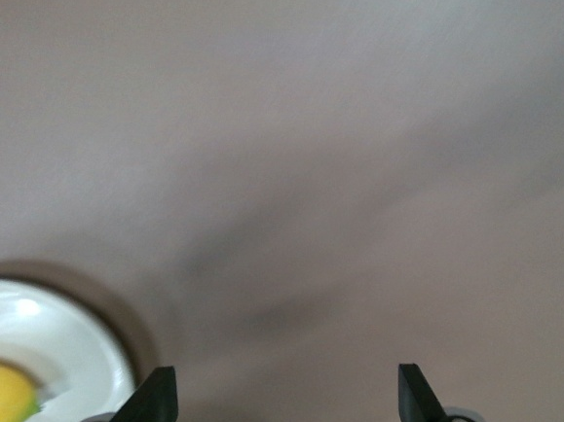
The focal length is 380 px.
<question>Move the jaws to point at the lemon: how far each way?
1. right by 23.0 centimeters / up by 8.8 centimeters 2. left by 23.0 centimeters / down by 8.8 centimeters 3. left by 23.0 centimeters / up by 8.8 centimeters 4. right by 23.0 centimeters / down by 8.8 centimeters</question>
<answer>2</answer>
<question>how far ahead along the gripper direction is the lemon
1. 9.1 centimeters 2. 6.2 centimeters 3. 13.5 centimeters 4. 4.2 centimeters</question>
<answer>3</answer>
